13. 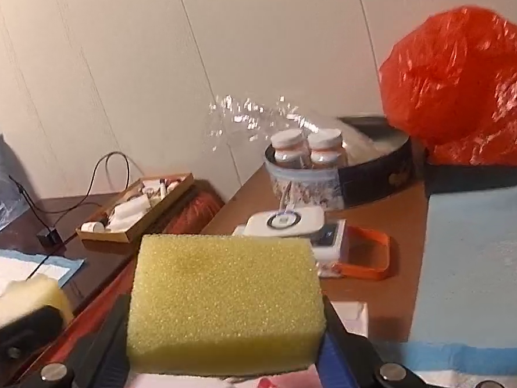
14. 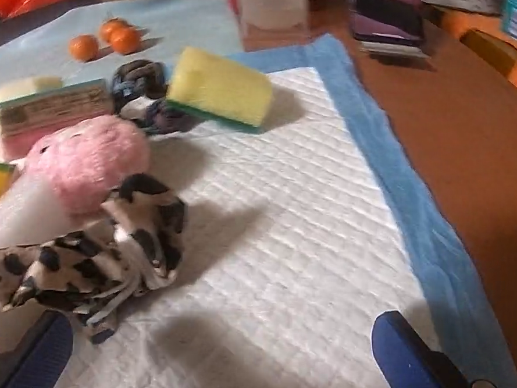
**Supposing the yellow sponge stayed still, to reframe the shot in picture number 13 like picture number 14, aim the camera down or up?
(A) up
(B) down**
(B)

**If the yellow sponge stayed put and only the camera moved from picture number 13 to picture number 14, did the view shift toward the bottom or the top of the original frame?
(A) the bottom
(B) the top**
(A)

